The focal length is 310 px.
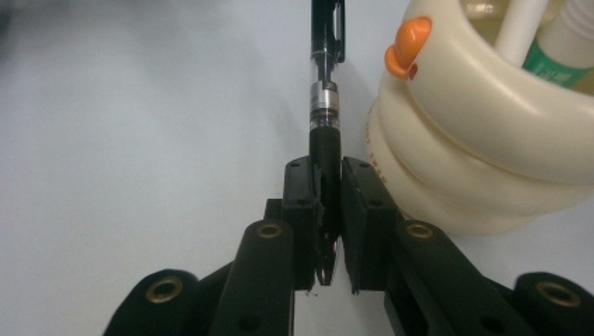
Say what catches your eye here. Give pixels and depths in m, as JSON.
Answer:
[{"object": "white stick", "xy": [517, 27], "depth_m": 0.119}, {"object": "green-labelled tube", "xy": [568, 48], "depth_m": 0.117}, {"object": "pen", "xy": [325, 84], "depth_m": 0.126}, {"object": "holder", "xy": [491, 140], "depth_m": 0.093}]

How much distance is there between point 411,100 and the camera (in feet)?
0.394

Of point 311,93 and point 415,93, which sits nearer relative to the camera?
point 415,93

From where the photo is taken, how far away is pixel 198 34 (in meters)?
0.234

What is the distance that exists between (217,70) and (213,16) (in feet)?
0.199

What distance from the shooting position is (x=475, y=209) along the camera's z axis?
4.99 inches

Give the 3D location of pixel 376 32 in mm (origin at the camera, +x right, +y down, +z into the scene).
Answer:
(62, -106, 238)

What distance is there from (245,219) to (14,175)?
14.0cm

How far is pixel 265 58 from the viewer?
22.3 cm

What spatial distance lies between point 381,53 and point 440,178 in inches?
5.48

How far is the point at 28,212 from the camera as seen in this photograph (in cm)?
16.7

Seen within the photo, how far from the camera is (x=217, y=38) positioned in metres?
0.233

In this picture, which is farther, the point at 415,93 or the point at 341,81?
the point at 341,81

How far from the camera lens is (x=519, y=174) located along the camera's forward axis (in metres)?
0.100

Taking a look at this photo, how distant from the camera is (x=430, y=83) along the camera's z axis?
0.101m

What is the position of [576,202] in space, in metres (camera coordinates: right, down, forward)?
(0.102, 0.013, 0.111)

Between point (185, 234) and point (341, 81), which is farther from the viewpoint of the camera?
point (341, 81)

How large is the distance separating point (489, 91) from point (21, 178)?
23.6 cm
